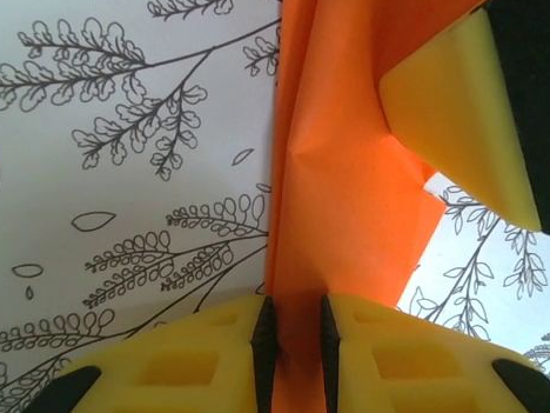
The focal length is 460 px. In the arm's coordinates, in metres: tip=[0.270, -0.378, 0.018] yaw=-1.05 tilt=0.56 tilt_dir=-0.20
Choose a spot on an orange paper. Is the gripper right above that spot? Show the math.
Orange paper: pixel (355, 98)
Where the gripper would land: (294, 310)
Error right in the picture ~ 0.014 m
Error up in the picture ~ 0.044 m
Picture right, in the arm's axes = (cos(yaw), sin(yaw)) = (cos(-1.05), sin(-1.05)) = (0.498, -0.867)
Picture up, in the arm's axes = (-sin(yaw), cos(yaw)) = (0.867, 0.498)
Move = error right * picture right + error up * picture up = 0.014 * (0.498, -0.867) + 0.044 * (0.867, 0.498) = (0.045, 0.010) m
Target = tip + move = (0.270, -0.378) + (0.045, 0.010) = (0.315, -0.368) m
Length of the move = sqrt(0.045**2 + 0.010**2) = 0.046 m
Lined up (within 0.02 m)? 0.046 >= 0.02, so no
